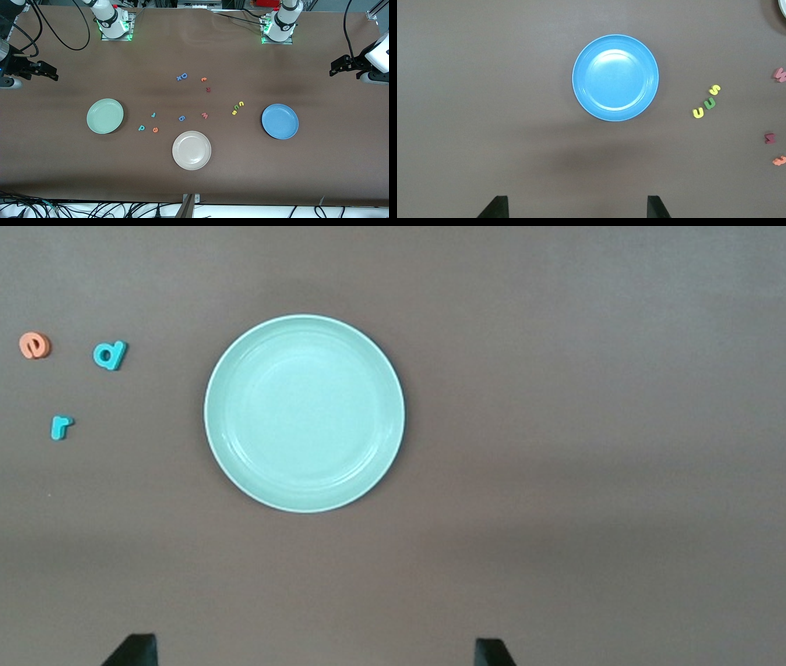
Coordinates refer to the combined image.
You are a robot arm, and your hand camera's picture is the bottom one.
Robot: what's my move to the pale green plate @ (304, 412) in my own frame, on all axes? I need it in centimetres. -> Left by 3.9 cm, up by 5.5 cm, forward by 40.5 cm.
